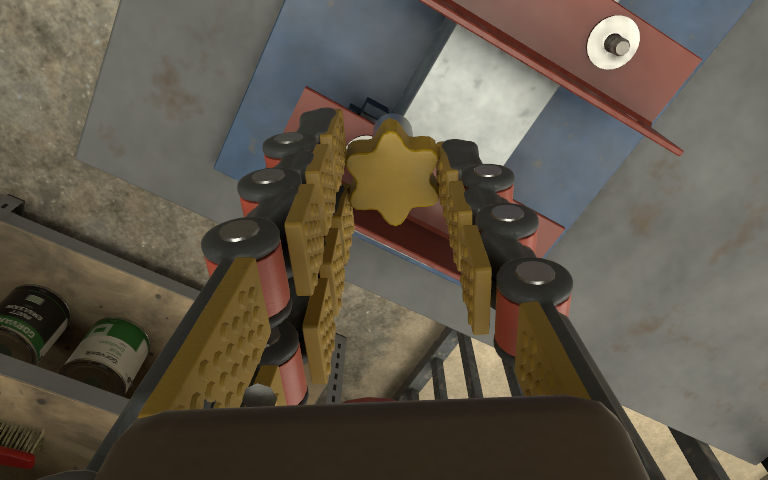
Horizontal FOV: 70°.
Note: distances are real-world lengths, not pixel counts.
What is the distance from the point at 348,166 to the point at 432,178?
2.9cm

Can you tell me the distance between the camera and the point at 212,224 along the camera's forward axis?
133.8cm

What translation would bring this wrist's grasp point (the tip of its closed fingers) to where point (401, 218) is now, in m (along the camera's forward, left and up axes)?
(0.016, -0.003, -0.007)

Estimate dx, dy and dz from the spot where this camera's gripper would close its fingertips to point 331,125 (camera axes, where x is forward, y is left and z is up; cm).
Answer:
(-0.8, 1.8, 2.0)

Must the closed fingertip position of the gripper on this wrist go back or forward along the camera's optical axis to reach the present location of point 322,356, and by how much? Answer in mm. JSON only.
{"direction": "back", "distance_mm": 42}

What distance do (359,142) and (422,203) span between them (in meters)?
0.029

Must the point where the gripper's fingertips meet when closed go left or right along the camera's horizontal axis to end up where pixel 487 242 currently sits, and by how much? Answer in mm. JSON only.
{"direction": "right", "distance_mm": 21}

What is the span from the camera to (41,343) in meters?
1.228

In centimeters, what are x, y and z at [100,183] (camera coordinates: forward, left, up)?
(128.5, 66.6, 13.3)

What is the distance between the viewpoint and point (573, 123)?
0.324 metres

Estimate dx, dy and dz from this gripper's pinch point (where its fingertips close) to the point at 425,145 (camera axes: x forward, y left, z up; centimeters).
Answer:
(0.7, -1.1, 1.6)

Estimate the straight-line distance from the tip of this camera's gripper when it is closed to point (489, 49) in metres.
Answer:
0.129

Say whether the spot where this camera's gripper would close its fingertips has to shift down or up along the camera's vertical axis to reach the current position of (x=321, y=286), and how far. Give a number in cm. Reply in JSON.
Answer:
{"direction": "down", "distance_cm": 2.5}

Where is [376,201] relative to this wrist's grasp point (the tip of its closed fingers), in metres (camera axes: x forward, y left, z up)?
(0.013, 0.005, -0.001)

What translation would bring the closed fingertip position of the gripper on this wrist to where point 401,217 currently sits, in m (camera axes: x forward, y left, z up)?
(0.016, -0.003, -0.006)

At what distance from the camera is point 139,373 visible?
1.442 meters

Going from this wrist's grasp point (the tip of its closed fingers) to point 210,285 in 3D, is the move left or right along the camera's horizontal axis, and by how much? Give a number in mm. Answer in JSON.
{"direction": "left", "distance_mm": 32}

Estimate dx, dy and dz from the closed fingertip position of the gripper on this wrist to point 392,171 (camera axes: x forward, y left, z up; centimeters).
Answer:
(0.7, 0.0, 0.8)

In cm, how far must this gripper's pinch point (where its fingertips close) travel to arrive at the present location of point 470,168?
2.6

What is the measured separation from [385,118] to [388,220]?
4.8 cm
